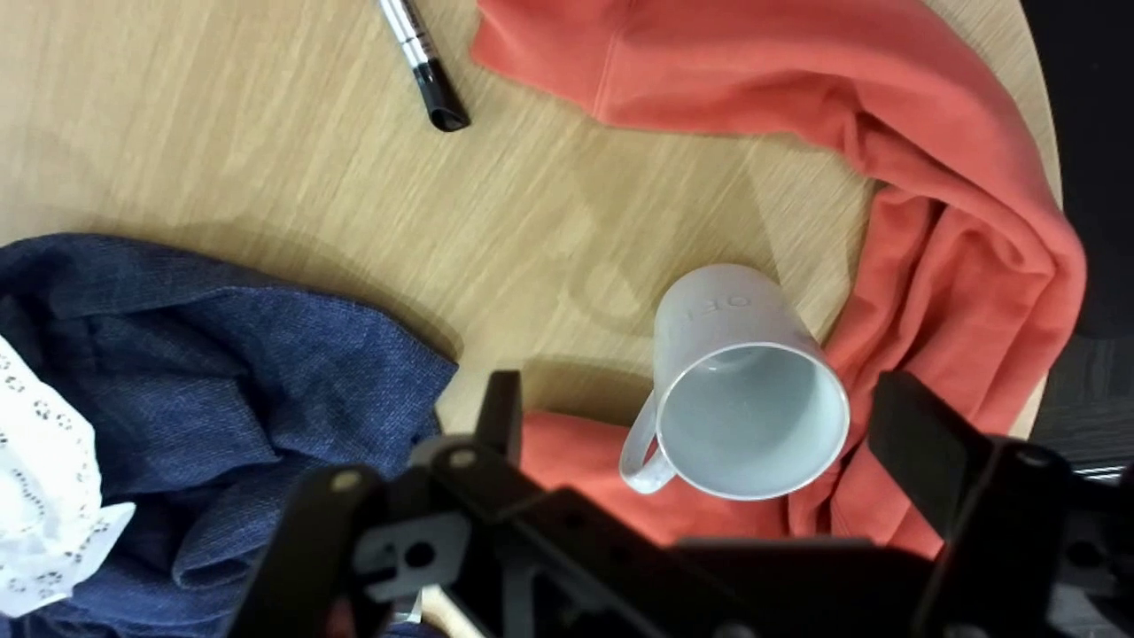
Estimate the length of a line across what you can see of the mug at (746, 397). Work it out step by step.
Physical size ≈ 12.0 cm
Edges: (721, 497), (775, 282)
Size in the image = sqrt((775 - 721)^2 + (497 - 282)^2) = 222 px
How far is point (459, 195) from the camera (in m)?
0.394
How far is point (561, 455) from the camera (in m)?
0.412
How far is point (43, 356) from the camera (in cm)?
41.4
